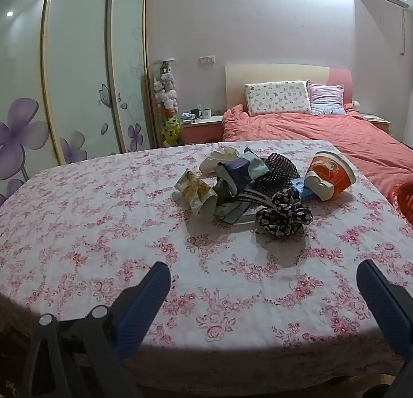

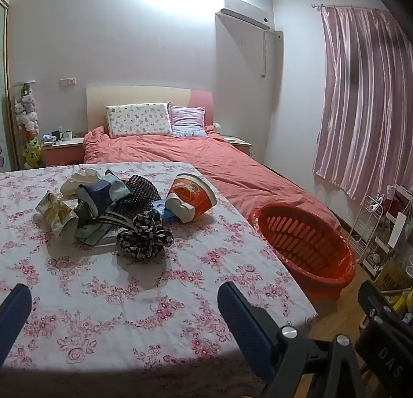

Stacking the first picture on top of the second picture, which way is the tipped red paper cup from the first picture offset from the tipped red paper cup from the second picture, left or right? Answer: right
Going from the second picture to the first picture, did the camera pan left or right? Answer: left
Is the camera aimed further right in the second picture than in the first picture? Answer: yes
